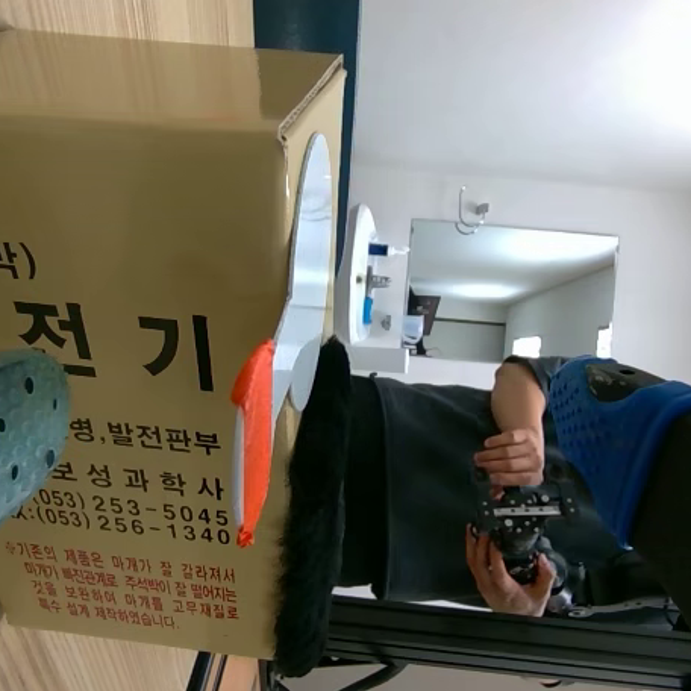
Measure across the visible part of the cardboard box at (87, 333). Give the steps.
Physical size ~ 19.2 cm
Edges: (65, 630), (110, 40)
Size in pixels = sqrt((110 - 65)**2 + (630 - 40)**2) = 592 px
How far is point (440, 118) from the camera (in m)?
2.22
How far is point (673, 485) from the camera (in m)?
0.08
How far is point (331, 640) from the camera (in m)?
0.85
